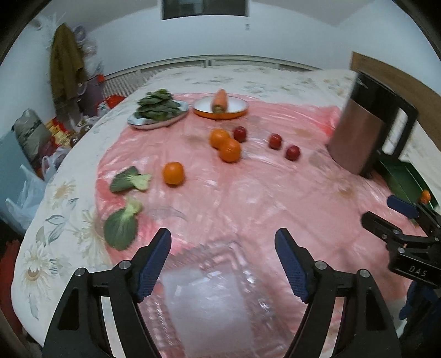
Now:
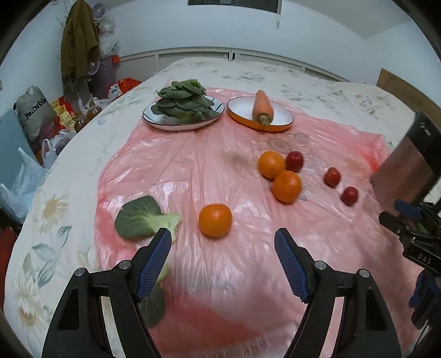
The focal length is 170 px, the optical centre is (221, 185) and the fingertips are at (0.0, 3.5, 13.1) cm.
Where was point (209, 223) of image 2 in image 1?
[167, 174]
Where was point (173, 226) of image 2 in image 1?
[146, 180]
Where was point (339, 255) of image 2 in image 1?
[276, 191]
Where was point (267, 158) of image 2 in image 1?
[215, 134]
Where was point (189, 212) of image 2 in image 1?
[157, 173]
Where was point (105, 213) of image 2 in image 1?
[103, 181]
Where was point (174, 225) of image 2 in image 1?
[147, 180]
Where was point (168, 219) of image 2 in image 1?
[143, 177]
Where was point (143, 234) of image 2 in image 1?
[127, 187]
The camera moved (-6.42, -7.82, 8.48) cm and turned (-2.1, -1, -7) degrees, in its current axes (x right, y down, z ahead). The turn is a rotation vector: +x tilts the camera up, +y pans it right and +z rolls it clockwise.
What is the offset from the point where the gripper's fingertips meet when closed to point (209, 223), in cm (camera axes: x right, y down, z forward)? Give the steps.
Match in image 1: (167, 174)
Lens distortion: small
Without the rotation = (167, 174) rotated by (2.1, 1, 7) degrees = (172, 161)
Disparity in y = 161 - 223 = -62 px
Pixels from centre = 161 - 185 = -24 px
Depth = (focal length * move down - pixels from centre * move ahead) / disparity = (170 * (-7.82) - (-24) * 8.48) / (-62) = (-1329.4 - (-203.52)) / (-62) = -1125.88 / (-62) = 18.2 cm
Right of the camera = (x - centre x) * depth / focal length = (209 - 221) * 18.2 / 170 = -1.3 cm
Down from the camera = (y - centre y) * depth / focal length = (223 - 185) * 18.2 / 170 = 4.1 cm
From the fingertips = (right, down, depth) - fingertips = (-1.3, 4.1, 18.2) - (0.0, 3.5, 13.1) = (-1.3, 0.6, 5.1) cm
Would closing now pinch that exact spot? no
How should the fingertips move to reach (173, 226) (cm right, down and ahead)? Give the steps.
Match in image 1: (146, 180)
Lens distortion: small
Without the rotation = (146, 180) rotated by (2.1, 1, 7) degrees = (151, 165)
Disparity in y = 165 - 226 = -61 px
Pixels from centre = 165 - 185 = -20 px
Depth = (focal length * move down - pixels from centre * move ahead) / disparity = (170 * (-7.82) - (-20) * 8.48) / (-61) = (-1329.4 - (-169.6)) / (-61) = -1159.8 / (-61) = 19.0 cm
Right of the camera: about -5.7 cm
Down from the camera: about 4.8 cm
From the fingertips = (right, down, depth) - fingertips = (-5.7, 4.8, 19.0) - (0.0, 3.5, 13.1) = (-5.7, 1.3, 5.9) cm
Would closing now pinch that exact spot? no
